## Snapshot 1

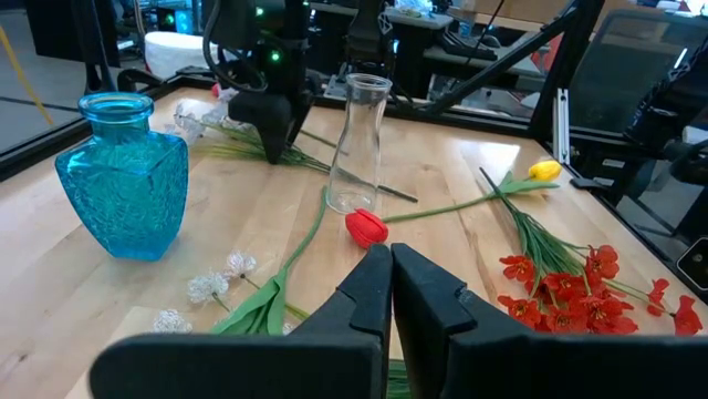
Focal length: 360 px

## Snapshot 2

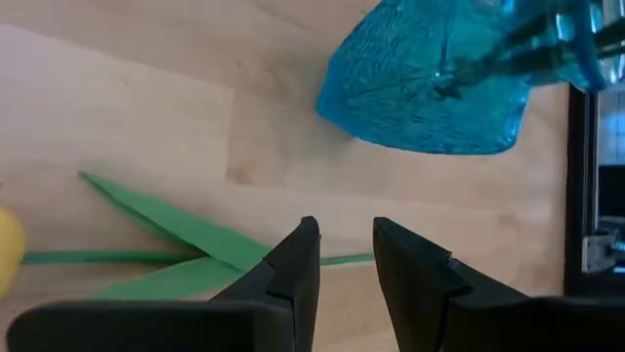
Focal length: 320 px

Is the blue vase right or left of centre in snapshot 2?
right

